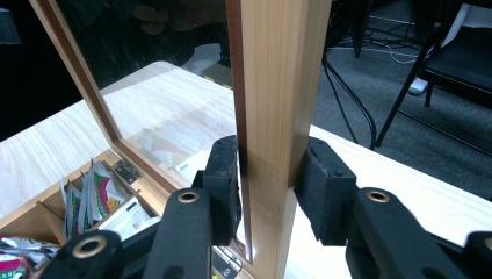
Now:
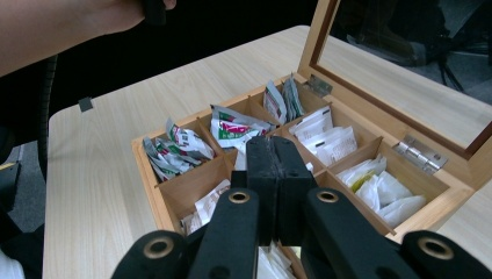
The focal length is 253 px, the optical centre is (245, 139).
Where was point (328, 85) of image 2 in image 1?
[135, 168]
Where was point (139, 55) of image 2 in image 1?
out of view
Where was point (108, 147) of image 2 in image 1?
out of view
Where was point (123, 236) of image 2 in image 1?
out of view
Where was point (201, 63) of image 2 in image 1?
[29, 132]
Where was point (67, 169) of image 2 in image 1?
out of view
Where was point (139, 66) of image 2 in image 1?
out of view
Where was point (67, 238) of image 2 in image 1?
out of view
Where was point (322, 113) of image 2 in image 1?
[125, 209]
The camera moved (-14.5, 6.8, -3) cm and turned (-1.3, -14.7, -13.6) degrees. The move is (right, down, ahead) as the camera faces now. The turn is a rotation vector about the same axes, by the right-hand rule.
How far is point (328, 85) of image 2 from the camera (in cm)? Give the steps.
Match in image 1: (135, 168)
Lens distortion: small
With the camera's turn undone = (135, 168) rotated by (1.3, 14.7, 13.6) degrees = (203, 143)
Shift in x = 203 - 328 = -125 px
Pixels from centre = 203 - 245 = -42 px
Depth = (focal length * move right - pixels from centre * move ahead) / shift = (253 * (-14.5) - (-42) * (-3)) / (-125) = (-3668.5 - 126) / (-125) = -3794.5 / (-125) = 30.4 cm
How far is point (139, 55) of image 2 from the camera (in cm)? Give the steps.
Match in image 1: out of view, so can't triangulate
Estimated depth ~ 90.5 cm
